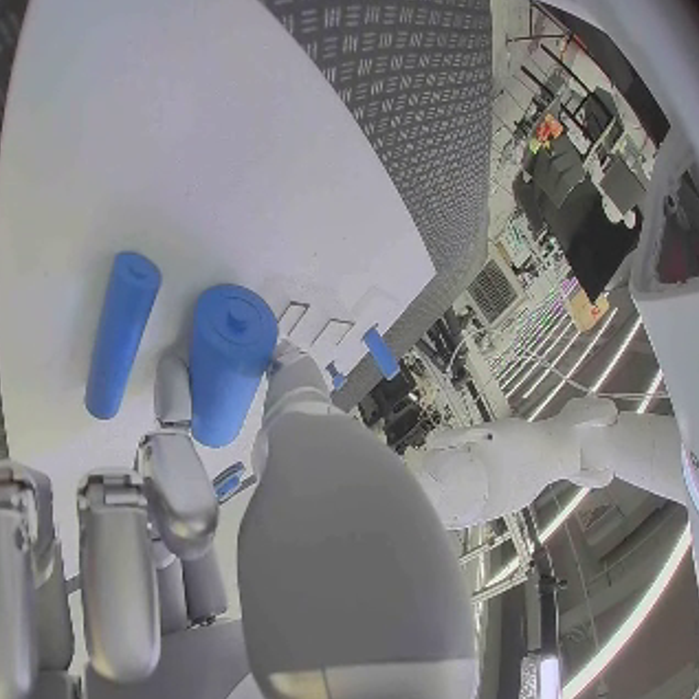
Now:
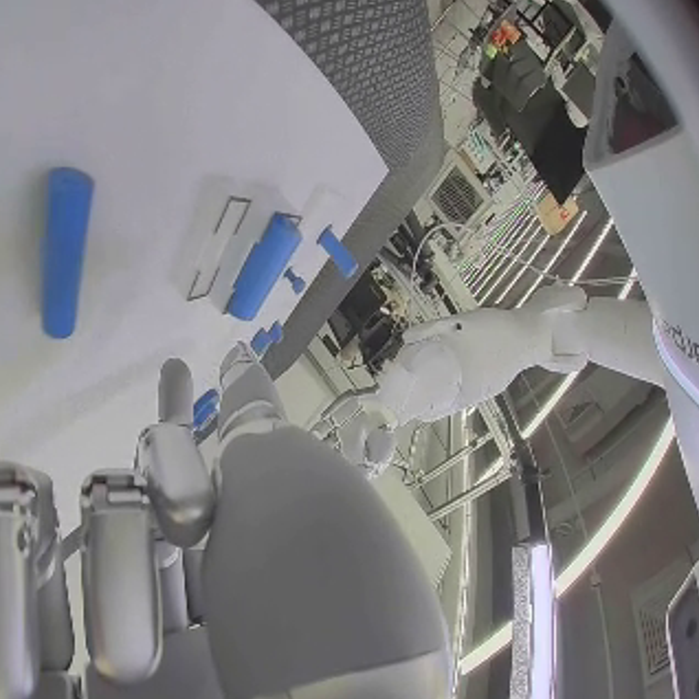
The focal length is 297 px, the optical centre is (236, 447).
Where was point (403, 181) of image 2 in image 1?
[447, 281]
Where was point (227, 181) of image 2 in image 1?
[288, 282]
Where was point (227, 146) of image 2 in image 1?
[293, 248]
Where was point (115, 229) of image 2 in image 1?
[172, 318]
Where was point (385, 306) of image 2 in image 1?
[414, 392]
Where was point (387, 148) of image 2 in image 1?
[436, 247]
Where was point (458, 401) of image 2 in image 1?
[483, 513]
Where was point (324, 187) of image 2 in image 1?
[376, 290]
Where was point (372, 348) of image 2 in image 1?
[397, 433]
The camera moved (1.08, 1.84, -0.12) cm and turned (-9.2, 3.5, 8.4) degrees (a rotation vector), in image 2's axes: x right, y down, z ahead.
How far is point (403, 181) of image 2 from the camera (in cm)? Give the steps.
Same point in image 1: (447, 281)
Lens distortion: too large to triangulate
Estimated depth ≈ 32.8 cm
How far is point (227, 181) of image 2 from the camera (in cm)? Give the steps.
Same point in image 1: (288, 282)
Lens distortion: too large to triangulate
Estimated depth ≈ 12.8 cm
